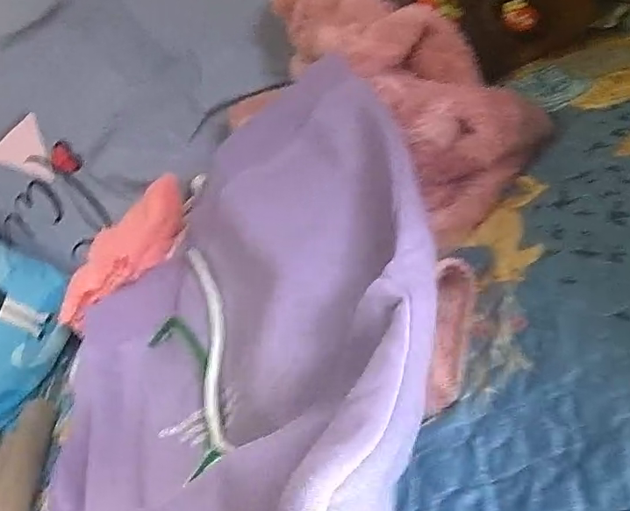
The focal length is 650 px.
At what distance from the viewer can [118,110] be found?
80.1cm

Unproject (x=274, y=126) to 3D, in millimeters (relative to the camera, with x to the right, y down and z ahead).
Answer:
(-32, -103, 512)

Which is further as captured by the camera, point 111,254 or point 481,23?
point 111,254

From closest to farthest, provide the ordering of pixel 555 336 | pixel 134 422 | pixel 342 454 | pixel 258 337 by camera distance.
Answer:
pixel 342 454, pixel 555 336, pixel 258 337, pixel 134 422

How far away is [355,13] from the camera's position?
604 millimetres

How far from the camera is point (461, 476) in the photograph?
0.284 metres

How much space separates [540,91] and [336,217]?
9.17 inches

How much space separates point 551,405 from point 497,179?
7.36 inches

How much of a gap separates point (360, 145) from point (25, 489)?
47.4cm

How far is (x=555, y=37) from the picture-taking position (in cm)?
52.1

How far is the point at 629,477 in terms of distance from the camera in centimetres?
22.9

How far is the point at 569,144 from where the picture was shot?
42.6cm

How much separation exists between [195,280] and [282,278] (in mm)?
149

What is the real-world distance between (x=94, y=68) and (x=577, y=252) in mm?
658

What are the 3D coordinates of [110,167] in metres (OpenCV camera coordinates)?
(-0.266, -0.123, 0.832)

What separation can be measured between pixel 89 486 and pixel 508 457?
345 mm

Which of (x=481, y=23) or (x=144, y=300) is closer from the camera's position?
(x=481, y=23)

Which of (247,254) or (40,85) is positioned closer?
(247,254)

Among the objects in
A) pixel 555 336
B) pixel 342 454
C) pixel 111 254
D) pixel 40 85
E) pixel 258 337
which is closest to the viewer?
pixel 342 454

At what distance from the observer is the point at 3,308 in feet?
2.642

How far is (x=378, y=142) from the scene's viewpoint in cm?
41.1

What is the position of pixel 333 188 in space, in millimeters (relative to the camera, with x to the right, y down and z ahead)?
(12, -44, 421)

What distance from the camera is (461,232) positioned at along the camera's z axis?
411 mm
